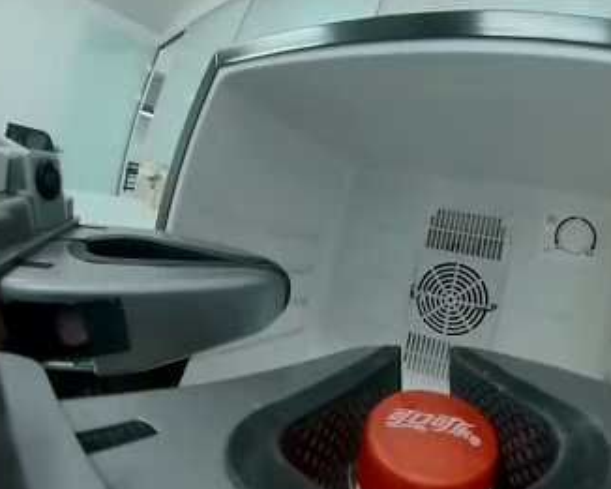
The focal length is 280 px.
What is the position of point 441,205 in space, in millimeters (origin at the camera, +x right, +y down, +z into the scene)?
(152, -44, 296)

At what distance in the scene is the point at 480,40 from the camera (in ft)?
0.295

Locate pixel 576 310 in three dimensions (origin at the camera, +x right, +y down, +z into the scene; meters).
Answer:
(0.267, 0.082, 0.201)

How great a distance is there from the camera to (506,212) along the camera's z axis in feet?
0.819

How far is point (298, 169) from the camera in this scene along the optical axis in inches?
12.30

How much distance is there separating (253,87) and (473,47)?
171 millimetres

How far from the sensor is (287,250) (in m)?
0.335

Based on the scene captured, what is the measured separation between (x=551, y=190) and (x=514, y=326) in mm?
158

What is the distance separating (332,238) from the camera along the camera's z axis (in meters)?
0.376

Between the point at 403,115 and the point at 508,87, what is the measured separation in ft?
0.276

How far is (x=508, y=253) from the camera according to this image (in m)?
0.249

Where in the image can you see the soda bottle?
[426, 459]

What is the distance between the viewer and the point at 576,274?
0.202 metres

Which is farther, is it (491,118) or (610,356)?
(610,356)

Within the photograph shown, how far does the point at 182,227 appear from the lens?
0.792ft

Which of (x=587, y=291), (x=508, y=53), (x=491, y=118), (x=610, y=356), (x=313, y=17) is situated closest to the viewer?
(x=508, y=53)

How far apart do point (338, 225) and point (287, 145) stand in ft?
0.423

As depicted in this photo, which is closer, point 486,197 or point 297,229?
point 486,197
